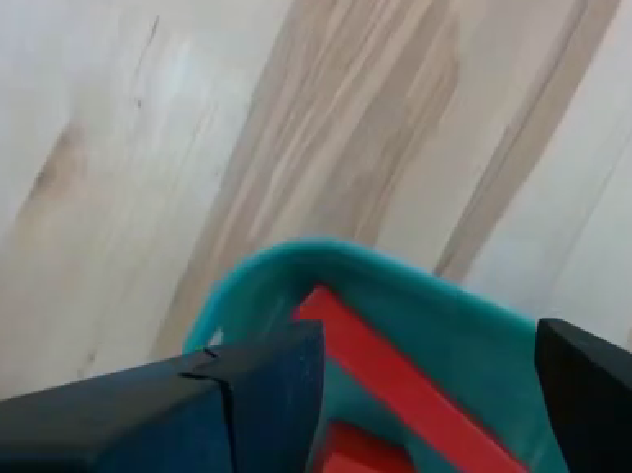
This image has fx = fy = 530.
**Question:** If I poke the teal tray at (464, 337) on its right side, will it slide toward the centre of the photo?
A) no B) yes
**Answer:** B

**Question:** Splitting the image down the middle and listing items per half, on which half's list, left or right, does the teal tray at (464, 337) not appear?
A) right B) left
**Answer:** B

